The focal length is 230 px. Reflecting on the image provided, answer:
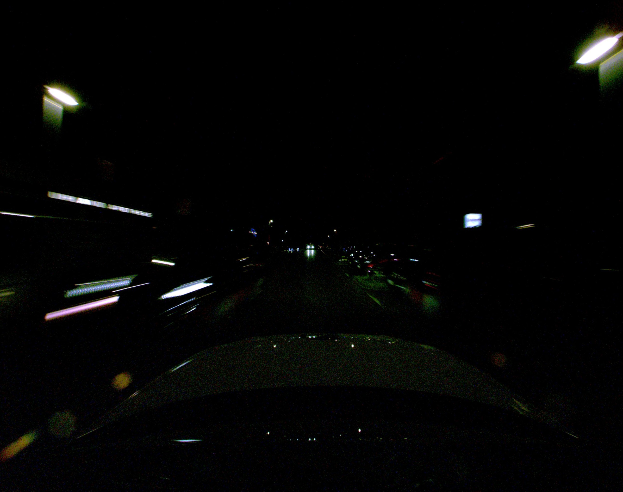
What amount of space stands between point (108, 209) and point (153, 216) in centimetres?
379

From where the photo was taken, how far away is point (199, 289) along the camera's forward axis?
3.52 meters

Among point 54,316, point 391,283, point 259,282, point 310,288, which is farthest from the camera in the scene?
point 310,288

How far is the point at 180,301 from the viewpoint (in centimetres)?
338

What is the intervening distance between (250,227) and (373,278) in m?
27.2

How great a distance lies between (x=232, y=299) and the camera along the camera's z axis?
4131mm

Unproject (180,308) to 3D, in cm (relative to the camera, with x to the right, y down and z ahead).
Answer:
(-193, 90, 332)

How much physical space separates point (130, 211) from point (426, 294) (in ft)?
59.0

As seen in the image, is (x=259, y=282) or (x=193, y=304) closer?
(x=193, y=304)

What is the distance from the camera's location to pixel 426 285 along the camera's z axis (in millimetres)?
3700

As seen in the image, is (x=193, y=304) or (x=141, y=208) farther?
(x=141, y=208)

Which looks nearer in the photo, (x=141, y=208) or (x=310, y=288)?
(x=310, y=288)

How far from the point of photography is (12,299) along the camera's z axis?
2.90 m

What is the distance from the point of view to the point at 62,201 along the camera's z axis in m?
11.1

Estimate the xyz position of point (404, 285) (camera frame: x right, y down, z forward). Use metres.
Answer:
(1.97, 0.90, 5.18)

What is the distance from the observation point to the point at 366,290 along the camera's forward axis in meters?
7.95

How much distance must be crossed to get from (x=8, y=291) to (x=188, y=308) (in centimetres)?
205

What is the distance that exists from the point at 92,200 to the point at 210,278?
44.9 feet

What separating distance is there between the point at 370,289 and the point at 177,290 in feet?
19.8

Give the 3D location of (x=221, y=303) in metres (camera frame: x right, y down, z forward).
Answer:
(-1.51, 0.94, 3.74)

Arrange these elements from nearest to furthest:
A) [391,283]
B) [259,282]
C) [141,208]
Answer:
[259,282], [391,283], [141,208]

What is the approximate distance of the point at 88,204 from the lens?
12.2 m

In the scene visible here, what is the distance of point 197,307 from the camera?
3.55 meters
